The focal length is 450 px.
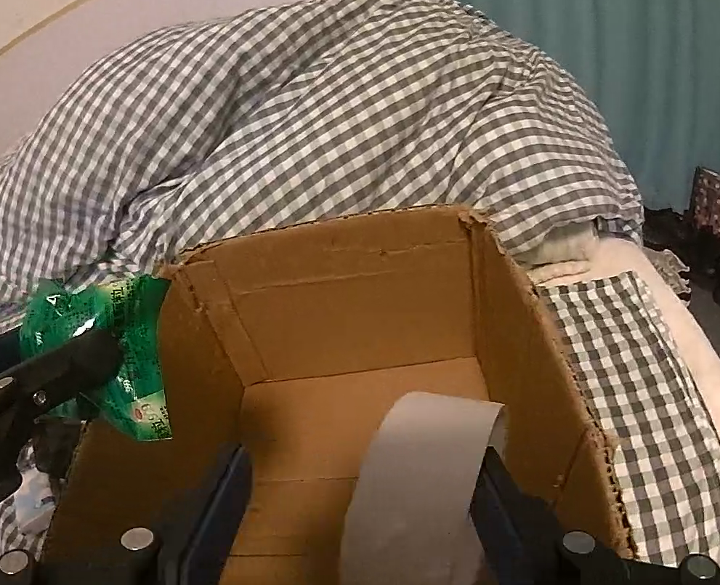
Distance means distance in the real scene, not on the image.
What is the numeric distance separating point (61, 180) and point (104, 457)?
370 mm

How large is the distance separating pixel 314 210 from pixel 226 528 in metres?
0.347

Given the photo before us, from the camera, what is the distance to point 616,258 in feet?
1.386

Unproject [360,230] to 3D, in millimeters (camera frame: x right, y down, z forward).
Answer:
(0, -41, 295)

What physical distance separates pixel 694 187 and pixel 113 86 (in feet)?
6.008

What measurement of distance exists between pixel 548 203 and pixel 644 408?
202 millimetres

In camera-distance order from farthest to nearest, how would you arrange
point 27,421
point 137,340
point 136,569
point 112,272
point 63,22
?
point 63,22 → point 112,272 → point 137,340 → point 27,421 → point 136,569

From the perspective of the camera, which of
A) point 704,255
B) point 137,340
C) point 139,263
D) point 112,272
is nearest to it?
point 137,340

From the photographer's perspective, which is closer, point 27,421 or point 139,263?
point 27,421

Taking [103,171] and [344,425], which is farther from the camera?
[103,171]

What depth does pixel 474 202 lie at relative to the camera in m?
0.409

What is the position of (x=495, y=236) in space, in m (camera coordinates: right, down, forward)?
(0.076, -0.032, 0.244)

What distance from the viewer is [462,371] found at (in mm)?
360

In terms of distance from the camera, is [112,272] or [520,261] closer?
[520,261]

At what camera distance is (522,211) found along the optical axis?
0.395 metres

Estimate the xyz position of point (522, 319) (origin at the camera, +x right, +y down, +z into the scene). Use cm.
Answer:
(8.0, 1.2, 21.1)

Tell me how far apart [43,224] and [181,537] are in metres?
0.528

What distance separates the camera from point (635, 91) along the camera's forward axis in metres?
1.171

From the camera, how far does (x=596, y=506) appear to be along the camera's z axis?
0.406 feet

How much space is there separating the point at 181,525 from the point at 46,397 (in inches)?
3.06

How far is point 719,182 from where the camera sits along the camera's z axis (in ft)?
4.075

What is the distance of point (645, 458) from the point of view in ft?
0.826

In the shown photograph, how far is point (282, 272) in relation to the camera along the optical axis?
1.038ft
